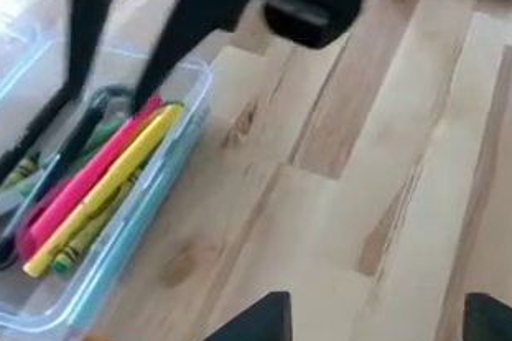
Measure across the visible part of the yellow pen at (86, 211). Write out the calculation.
Physical size ~ 14.0 cm
Edges: (30, 276), (179, 104)
Size in pixels = sqrt((179 - 30)**2 + (276 - 104)**2) = 228 px
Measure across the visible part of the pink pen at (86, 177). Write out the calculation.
Physical size ~ 13.1 cm
Edges: (23, 250), (156, 97)
Size in pixels = sqrt((156 - 23)**2 + (250 - 97)**2) = 203 px
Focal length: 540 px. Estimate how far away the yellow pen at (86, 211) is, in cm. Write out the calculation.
Distance from the camera = focal length * physical size / size in pixels = 540 * 14.0 / 228 = 33.2 cm
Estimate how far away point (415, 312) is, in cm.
31.4
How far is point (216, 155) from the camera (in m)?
0.367
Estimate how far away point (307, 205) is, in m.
0.351
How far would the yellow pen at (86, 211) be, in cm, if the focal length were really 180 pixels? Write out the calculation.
Distance from the camera = focal length * physical size / size in pixels = 180 * 14.0 / 228 = 11.1 cm
